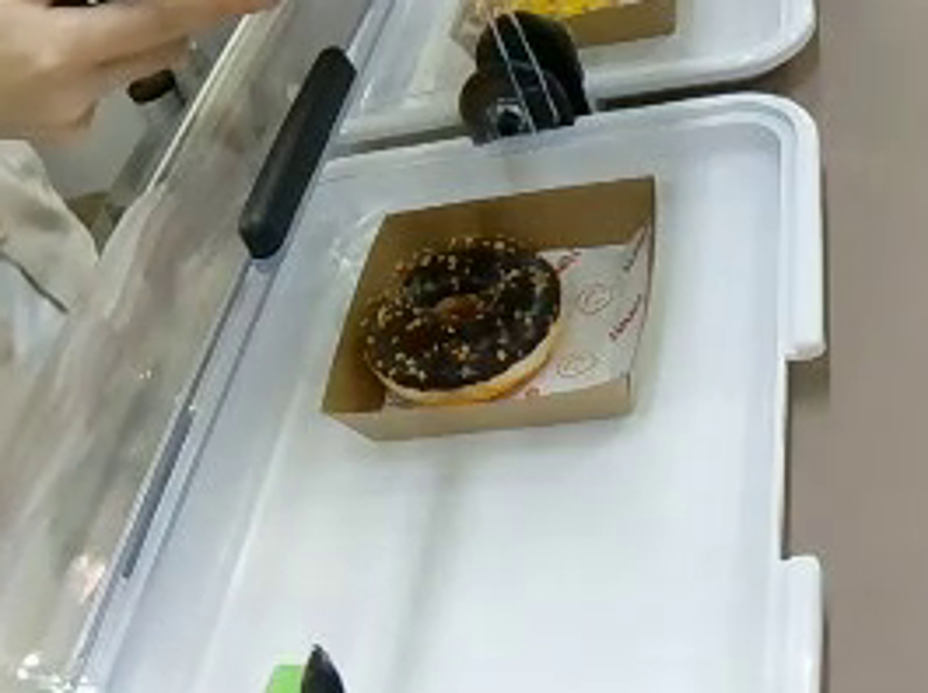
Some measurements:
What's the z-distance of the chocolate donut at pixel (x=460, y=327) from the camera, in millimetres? Around 558 mm.
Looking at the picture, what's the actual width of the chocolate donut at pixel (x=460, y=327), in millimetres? Around 90 mm.
